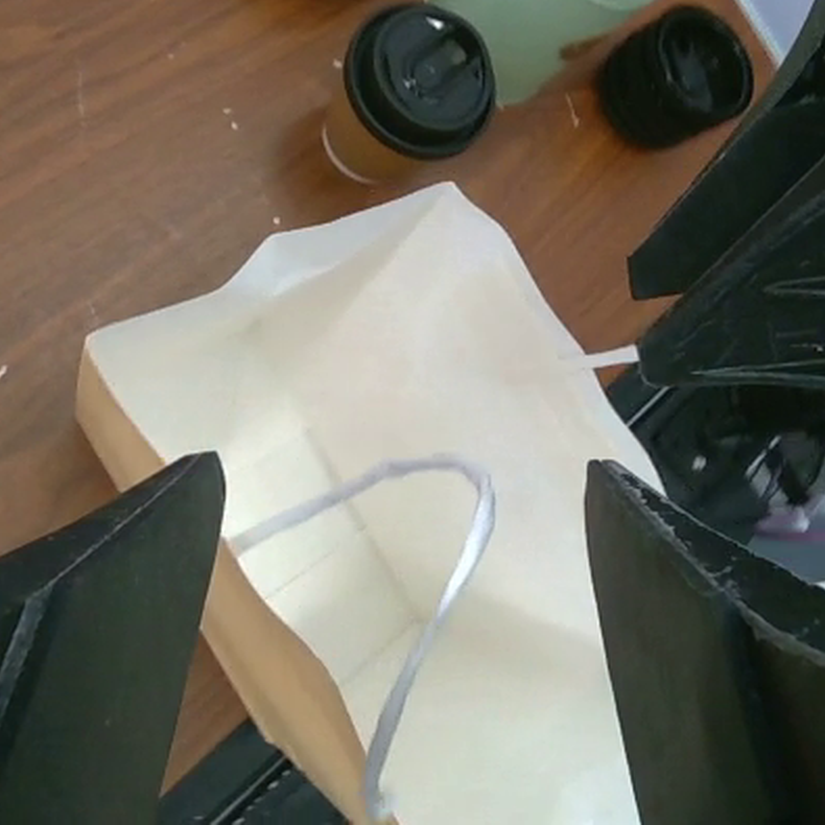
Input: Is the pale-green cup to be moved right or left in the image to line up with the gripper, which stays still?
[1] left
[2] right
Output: 1
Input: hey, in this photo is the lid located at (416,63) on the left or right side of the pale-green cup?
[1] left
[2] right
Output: 1
